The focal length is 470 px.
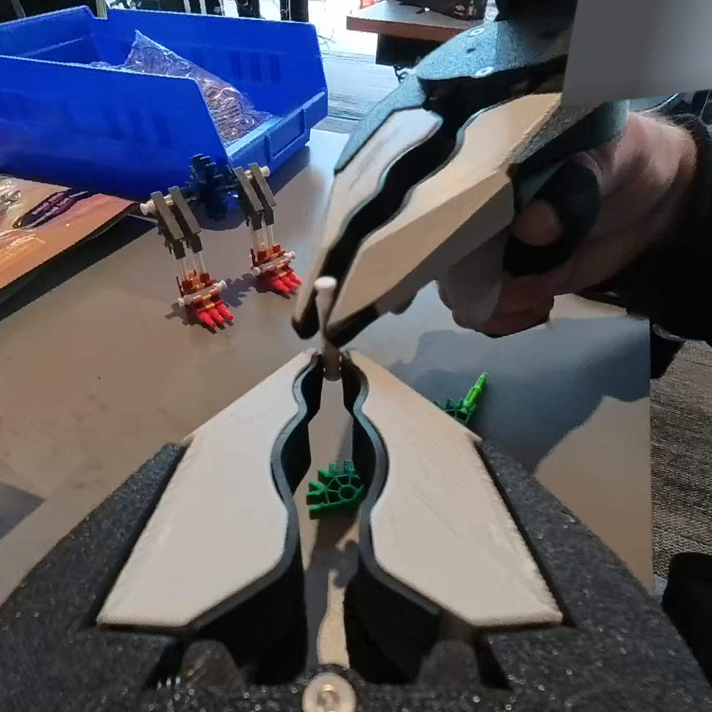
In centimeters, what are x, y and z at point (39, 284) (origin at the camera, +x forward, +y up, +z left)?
(33.3, 4.9, 22.7)

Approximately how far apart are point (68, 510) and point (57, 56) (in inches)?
21.28

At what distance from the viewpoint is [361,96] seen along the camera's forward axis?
306.5cm

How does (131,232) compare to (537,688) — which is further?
(131,232)

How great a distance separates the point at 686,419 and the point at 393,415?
1.423m

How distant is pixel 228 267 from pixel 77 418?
0.159m

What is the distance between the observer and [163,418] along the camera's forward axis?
0.804 feet

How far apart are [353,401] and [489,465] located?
0.153 feet

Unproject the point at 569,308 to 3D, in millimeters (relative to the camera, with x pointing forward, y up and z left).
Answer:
(336, 30, -147)

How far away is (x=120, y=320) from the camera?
306 mm

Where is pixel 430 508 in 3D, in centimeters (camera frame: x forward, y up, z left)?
(7.9, -2.7, -1.3)

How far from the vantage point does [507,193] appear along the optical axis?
0.137 metres

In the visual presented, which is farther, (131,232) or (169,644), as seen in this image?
(131,232)

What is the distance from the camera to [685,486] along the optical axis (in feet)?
3.563

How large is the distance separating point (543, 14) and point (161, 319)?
0.251 metres

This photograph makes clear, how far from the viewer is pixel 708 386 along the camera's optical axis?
4.371ft

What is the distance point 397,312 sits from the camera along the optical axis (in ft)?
0.676

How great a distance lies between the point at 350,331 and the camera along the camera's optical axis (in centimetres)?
13.3

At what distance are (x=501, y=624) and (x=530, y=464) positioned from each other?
0.187 metres

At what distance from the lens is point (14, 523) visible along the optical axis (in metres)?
0.197
